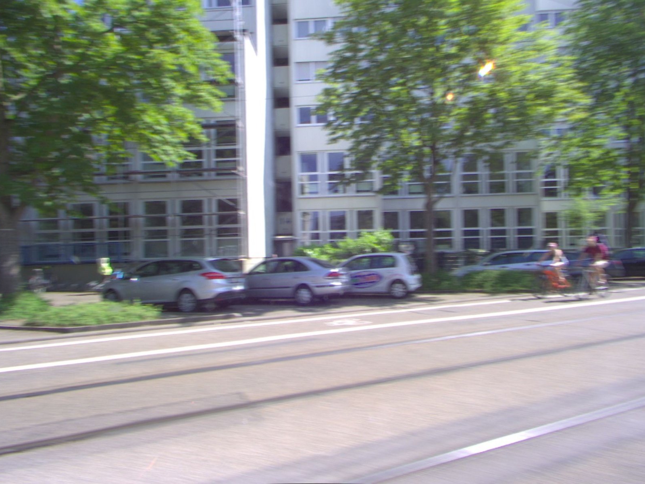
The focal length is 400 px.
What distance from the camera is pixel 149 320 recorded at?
336 inches

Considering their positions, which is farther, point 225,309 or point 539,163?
point 539,163

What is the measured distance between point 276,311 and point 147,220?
40.7 feet

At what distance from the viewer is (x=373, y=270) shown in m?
13.0

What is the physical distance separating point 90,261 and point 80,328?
11.3 m

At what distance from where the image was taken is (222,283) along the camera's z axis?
10.2m

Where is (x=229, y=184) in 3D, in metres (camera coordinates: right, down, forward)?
(-4.53, -2.70, 19.18)

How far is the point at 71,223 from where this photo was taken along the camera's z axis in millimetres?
19482

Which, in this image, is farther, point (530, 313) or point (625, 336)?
point (530, 313)

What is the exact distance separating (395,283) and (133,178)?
14.1 m

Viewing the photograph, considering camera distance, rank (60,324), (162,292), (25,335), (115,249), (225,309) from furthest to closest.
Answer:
(115,249)
(225,309)
(162,292)
(60,324)
(25,335)

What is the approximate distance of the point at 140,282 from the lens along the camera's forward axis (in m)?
10.7

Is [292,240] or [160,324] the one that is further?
[292,240]

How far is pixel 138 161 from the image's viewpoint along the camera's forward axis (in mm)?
19360

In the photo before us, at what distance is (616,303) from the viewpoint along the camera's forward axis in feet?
35.6

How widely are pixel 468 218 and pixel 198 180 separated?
21.7 m

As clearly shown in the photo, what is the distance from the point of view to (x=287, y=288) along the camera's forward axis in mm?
11647

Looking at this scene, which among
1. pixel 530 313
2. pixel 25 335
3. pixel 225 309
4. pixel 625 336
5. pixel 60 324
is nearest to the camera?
pixel 625 336

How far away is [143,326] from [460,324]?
262 inches

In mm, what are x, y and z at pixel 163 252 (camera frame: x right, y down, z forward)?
(-7848, 496, 19362)

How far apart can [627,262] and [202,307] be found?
736 inches

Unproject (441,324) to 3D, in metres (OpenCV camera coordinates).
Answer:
(2.40, 1.60, 8.04)

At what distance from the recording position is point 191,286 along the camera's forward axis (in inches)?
397
